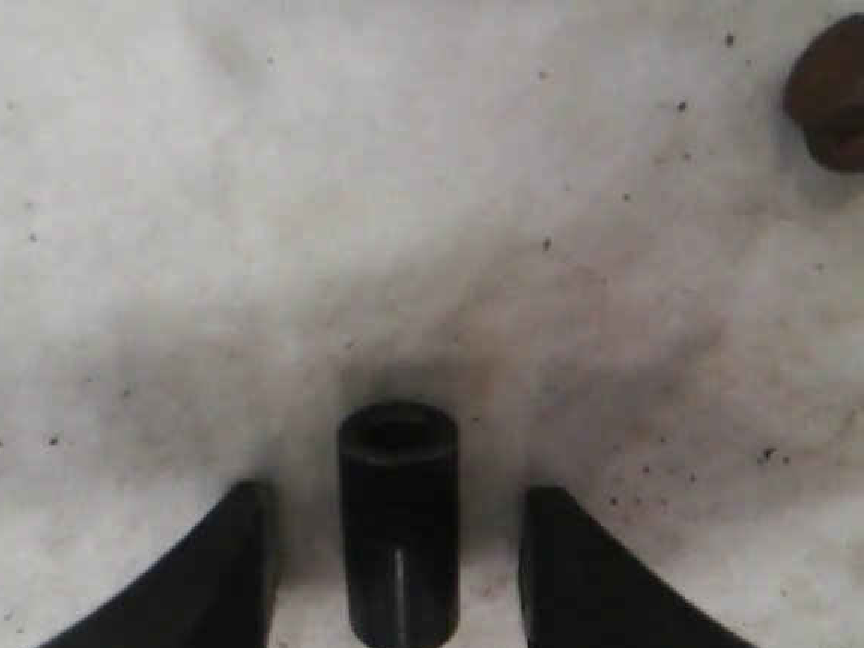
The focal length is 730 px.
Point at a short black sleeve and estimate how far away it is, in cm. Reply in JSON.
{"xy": [400, 523], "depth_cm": 10.4}
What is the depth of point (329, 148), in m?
0.100
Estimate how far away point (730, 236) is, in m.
0.108
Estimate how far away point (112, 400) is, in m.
0.111
